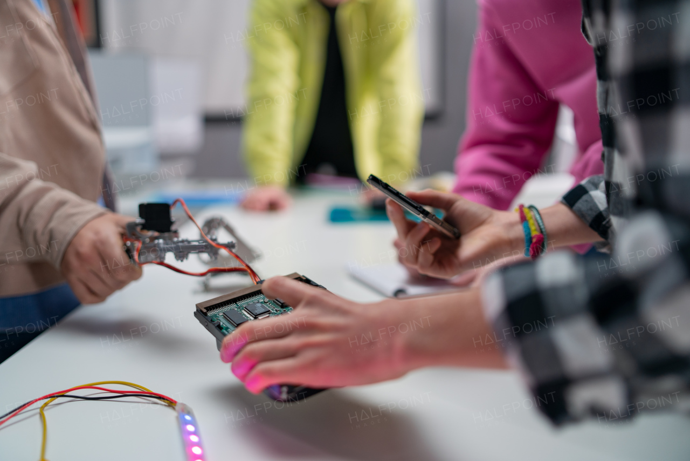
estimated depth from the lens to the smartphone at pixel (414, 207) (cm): 63.0
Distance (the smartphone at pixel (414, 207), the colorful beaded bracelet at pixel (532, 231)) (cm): 17.9
